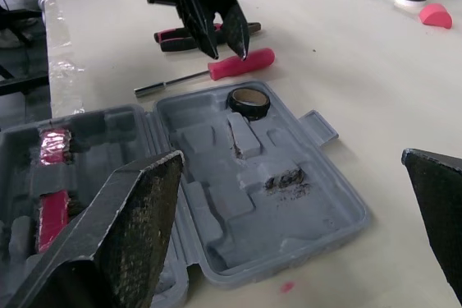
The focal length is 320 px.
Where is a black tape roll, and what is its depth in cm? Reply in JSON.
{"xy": [249, 102], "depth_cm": 32.6}
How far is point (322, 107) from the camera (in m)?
0.34
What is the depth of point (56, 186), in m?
0.23
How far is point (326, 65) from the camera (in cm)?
40.8
